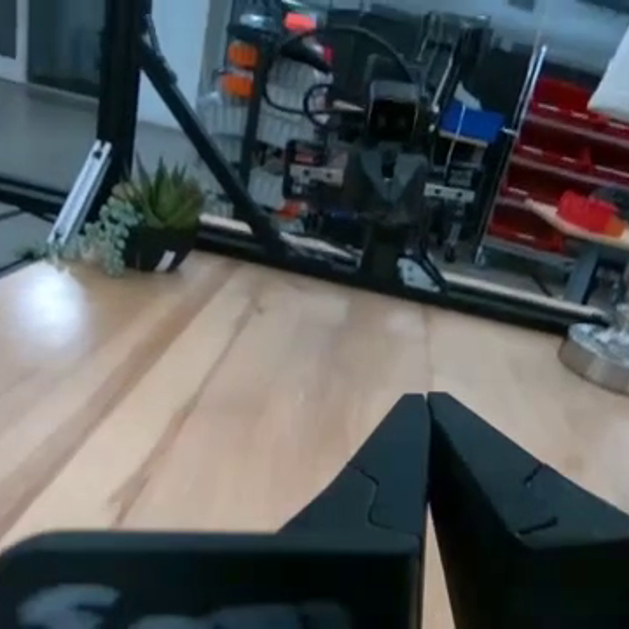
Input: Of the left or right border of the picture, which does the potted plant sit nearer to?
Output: Left
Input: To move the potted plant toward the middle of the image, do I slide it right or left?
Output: Right
